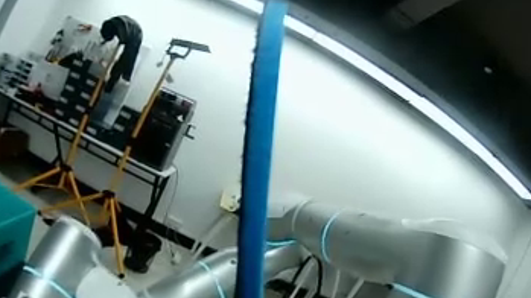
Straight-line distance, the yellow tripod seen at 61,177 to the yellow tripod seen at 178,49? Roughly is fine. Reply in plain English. As the crow flies, the yellow tripod seen at 61,177 to the yellow tripod seen at 178,49 is 162 centimeters.
